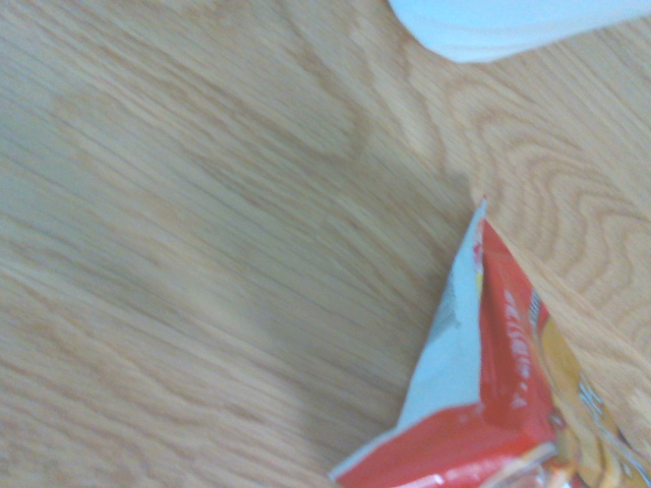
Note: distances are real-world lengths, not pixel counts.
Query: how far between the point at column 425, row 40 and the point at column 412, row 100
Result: ~19 millimetres
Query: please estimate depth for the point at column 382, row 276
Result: ~199 millimetres
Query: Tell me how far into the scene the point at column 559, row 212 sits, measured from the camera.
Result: ~236 millimetres
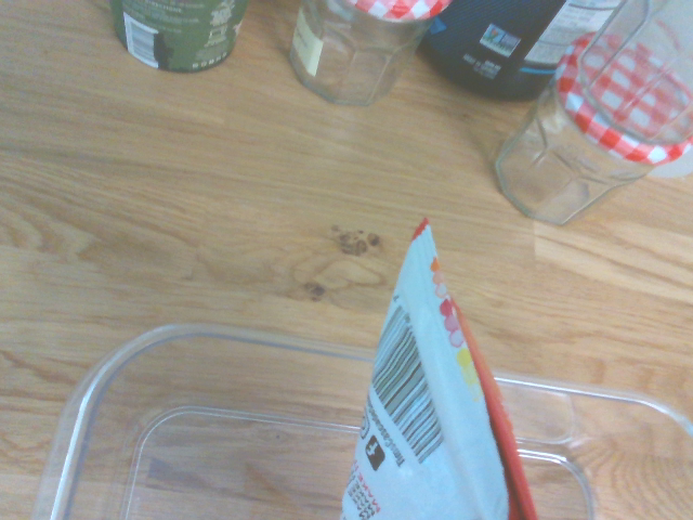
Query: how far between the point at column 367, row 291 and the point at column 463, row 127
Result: ~141 millimetres
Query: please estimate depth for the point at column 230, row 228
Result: ~357 millimetres
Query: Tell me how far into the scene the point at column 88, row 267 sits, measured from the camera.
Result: ~327 millimetres
